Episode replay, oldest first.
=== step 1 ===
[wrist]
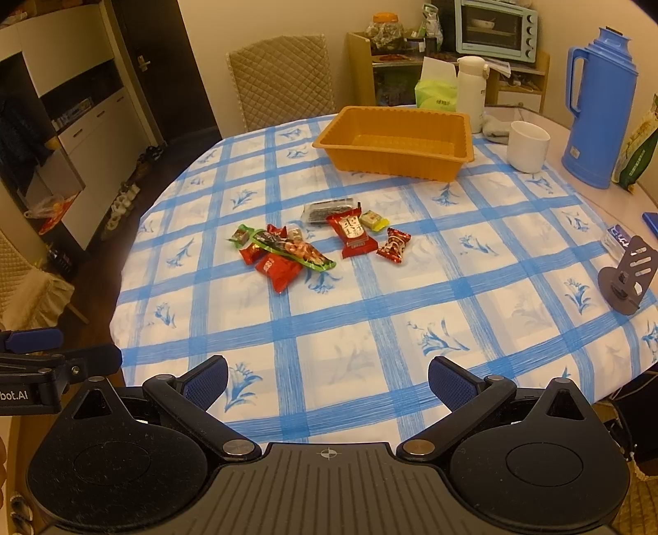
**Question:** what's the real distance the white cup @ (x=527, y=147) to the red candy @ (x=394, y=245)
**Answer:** 350 millimetres.

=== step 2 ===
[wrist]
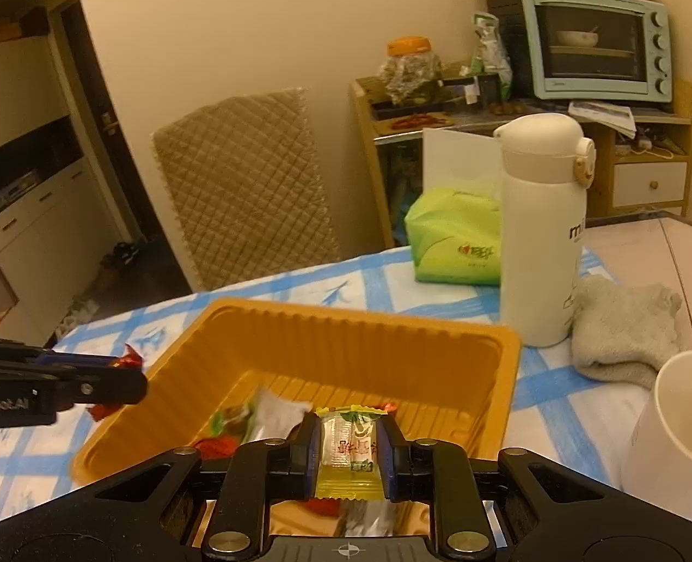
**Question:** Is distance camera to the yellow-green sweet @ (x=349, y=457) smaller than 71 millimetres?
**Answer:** No.

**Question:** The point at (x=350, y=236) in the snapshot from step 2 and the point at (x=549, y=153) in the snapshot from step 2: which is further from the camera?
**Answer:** The point at (x=350, y=236) in the snapshot from step 2.

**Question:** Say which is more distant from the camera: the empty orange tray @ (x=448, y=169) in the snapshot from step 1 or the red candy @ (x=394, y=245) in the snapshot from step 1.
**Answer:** The empty orange tray.

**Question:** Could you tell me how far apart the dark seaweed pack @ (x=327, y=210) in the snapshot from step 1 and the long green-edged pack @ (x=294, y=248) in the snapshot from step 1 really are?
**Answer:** 94 millimetres.

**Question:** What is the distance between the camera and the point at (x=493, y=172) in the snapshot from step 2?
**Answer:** 367 millimetres.

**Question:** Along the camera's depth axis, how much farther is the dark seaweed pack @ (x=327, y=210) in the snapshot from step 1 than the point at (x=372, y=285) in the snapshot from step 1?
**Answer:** 68 millimetres.

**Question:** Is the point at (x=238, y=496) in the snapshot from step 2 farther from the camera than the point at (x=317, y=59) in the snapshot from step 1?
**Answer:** No.

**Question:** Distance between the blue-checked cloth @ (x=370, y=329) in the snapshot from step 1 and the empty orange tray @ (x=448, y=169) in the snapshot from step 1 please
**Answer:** 306 millimetres.

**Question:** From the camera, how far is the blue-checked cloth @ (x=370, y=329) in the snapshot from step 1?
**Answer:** 341 millimetres.

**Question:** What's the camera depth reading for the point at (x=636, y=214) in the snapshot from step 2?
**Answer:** 473 millimetres.

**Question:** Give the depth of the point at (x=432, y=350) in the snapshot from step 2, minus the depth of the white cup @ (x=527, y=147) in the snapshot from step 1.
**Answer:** -163 millimetres.

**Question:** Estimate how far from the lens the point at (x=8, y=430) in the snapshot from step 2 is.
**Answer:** 372 millimetres.

